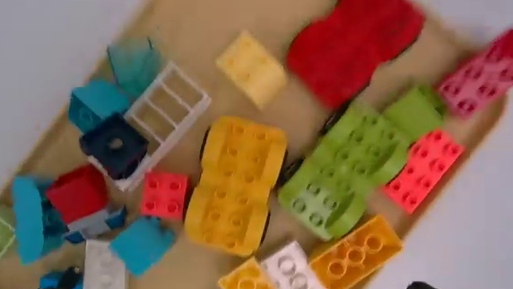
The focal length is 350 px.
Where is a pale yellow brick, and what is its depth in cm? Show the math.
Pixel: (250, 69)
Edges: (230, 46), (277, 94)
Size in pixels = √((277 - 230)² + (94 - 46)²) = 67 px
True size ≈ 5.1 cm
Depth = focal length × true size / size in pixels = 350 × 5.1 / 67 = 26.6 cm
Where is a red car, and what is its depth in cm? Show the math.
Pixel: (355, 39)
Edges: (330, 13), (378, 65)
Size in pixels = √((378 - 330)² + (65 - 13)²) = 71 px
True size ≈ 5.2 cm
Depth = focal length × true size / size in pixels = 350 × 5.2 / 71 = 25.6 cm
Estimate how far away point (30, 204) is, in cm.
25.4
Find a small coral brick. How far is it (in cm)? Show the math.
Pixel: (164, 197)
Edges: (162, 217), (170, 174)
Size in pixels = √((170 - 162)² + (217 - 174)²) = 44 px
True size ≈ 3.3 cm
Depth = focal length × true size / size in pixels = 350 × 3.3 / 44 = 26.2 cm
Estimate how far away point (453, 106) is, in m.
0.254
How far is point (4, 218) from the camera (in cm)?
26.6
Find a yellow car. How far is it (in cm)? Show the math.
Pixel: (239, 155)
Edges: (218, 249), (252, 122)
Size in pixels = √((252 - 218)² + (249 - 122)²) = 131 px
True size ≈ 9.6 cm
Depth = focal length × true size / size in pixels = 350 × 9.6 / 131 = 25.6 cm
